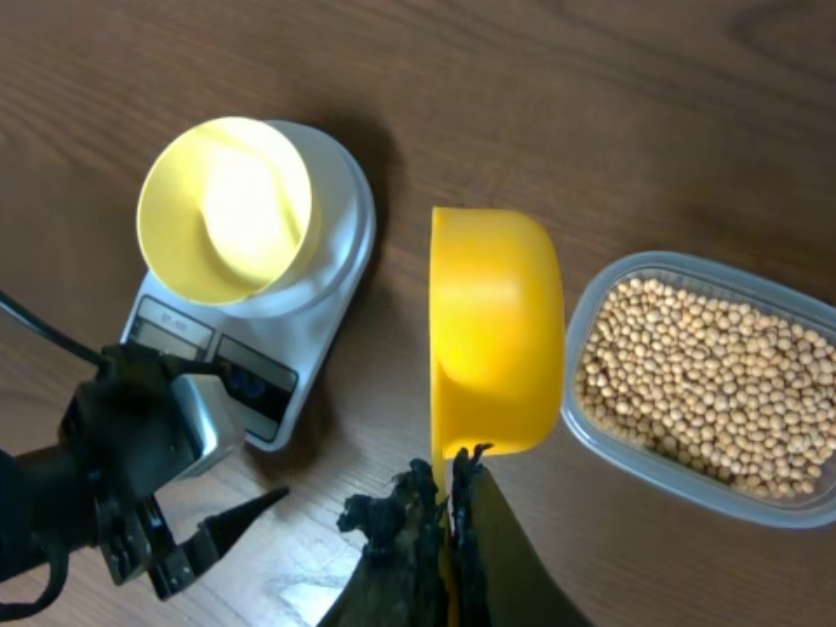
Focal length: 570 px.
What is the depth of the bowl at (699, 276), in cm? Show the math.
Actual span ≈ 12.3 cm
Edges: (683, 497), (770, 281)
Span in the image = √((770 − 683)² + (497 − 281)²) = 233 px
Depth = focal length × actual span ÷ span in the image = 570 × 12.3 ÷ 233 = 30.1 cm
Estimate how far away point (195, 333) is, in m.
0.410
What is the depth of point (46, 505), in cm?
26.3
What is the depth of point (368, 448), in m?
0.396
